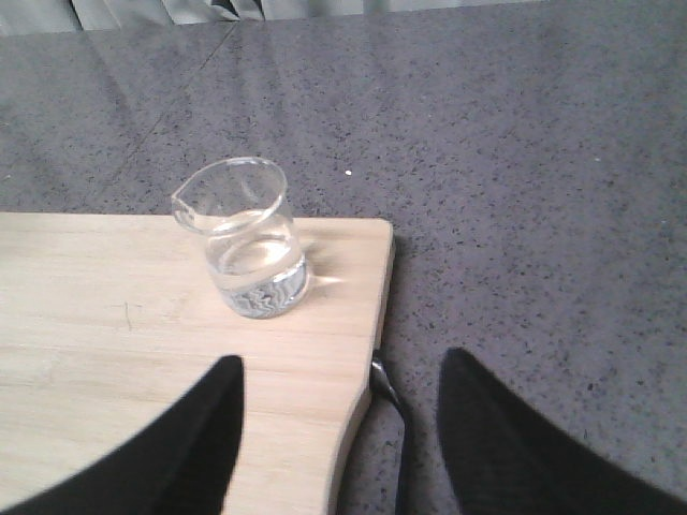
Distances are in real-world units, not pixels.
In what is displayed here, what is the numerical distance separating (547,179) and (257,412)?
0.214 metres

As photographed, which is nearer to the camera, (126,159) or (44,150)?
(126,159)

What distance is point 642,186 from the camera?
0.298 metres

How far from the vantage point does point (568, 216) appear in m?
0.290

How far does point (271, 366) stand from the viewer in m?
0.226

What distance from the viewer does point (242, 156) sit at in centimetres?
38.1

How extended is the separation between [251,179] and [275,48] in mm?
321

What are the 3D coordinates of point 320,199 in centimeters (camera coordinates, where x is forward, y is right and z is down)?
(33.2, -1.7, -3.0)

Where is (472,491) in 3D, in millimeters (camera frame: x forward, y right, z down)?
(96, 23, 44)

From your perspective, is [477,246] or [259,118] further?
[259,118]

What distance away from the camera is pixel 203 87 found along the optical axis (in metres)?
0.469

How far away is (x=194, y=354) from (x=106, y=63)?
1.376 ft

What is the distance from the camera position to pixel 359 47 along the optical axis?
481mm

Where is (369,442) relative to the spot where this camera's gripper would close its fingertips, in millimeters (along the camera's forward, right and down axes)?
(96, 8, 48)

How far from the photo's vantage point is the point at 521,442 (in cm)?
7.9

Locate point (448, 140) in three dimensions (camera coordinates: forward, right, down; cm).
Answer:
(35.8, 6.9, -7.2)

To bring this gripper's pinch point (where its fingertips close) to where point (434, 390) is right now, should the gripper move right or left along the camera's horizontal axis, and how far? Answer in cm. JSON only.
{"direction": "right", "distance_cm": 3.7}

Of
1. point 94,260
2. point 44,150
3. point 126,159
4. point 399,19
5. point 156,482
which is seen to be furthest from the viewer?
point 399,19

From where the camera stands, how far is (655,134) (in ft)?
1.077

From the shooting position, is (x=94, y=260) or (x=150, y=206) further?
(x=150, y=206)

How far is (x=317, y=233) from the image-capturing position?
0.281 meters

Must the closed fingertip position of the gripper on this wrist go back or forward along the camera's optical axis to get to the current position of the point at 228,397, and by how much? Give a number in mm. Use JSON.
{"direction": "back", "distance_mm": 18}

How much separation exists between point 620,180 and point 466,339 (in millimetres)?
143

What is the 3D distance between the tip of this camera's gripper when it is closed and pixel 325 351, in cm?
11.1

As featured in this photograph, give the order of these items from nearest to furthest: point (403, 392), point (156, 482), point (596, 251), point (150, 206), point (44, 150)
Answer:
point (156, 482)
point (403, 392)
point (596, 251)
point (150, 206)
point (44, 150)

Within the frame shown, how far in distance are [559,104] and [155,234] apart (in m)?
0.281

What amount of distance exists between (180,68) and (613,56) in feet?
1.232
